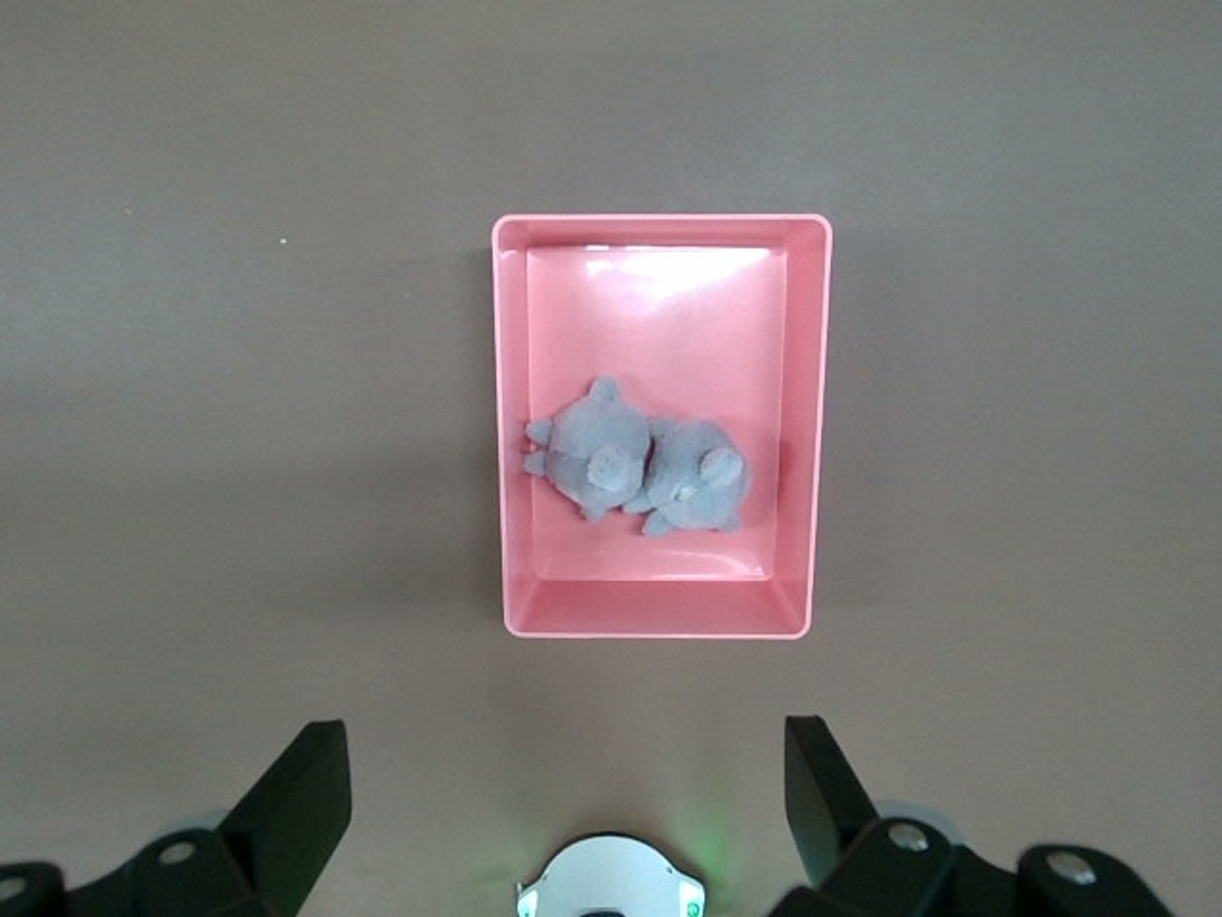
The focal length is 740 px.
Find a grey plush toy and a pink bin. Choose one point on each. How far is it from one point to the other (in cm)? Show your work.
Grey plush toy: at (634, 467), depth ≈ 58.7 cm
Pink bin: at (810, 419), depth ≈ 56.8 cm
Difference across the image ≈ 13.9 cm
Depth difference = 58.7 - 56.8 = 1.9 cm
Total distance = √(difference across the image² + depth difference²) = √(13.9² + 1.9²) = 14.0 cm
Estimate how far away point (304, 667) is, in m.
0.707
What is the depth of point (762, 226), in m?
0.540
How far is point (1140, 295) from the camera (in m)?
0.613
